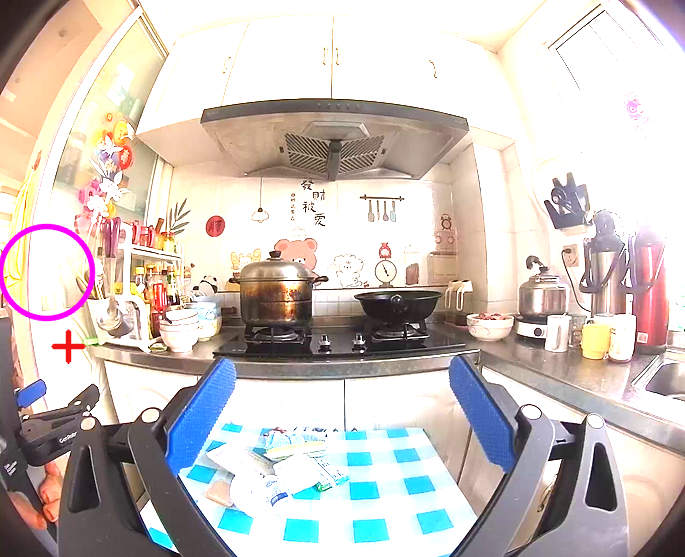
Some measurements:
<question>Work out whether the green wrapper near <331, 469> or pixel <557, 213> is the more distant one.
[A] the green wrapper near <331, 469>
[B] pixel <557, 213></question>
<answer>B</answer>
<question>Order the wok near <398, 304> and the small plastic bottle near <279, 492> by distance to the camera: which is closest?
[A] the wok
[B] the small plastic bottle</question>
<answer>B</answer>
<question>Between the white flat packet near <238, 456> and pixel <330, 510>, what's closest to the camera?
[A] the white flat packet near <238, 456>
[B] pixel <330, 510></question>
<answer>B</answer>
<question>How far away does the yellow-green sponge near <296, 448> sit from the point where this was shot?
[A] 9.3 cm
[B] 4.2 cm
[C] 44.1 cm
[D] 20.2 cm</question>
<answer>C</answer>
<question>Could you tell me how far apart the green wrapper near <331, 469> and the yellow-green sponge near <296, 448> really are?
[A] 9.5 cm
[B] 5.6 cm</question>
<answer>A</answer>
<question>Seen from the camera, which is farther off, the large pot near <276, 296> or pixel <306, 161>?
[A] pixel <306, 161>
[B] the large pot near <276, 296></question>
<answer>A</answer>
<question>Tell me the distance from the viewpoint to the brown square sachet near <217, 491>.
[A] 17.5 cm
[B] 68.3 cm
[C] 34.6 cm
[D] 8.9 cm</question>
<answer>C</answer>
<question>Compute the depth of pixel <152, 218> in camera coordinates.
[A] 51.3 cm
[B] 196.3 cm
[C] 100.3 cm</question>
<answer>C</answer>
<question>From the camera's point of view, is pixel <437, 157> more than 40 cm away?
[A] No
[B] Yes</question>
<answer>B</answer>
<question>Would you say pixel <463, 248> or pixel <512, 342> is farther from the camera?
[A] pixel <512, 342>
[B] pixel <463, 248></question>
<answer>B</answer>
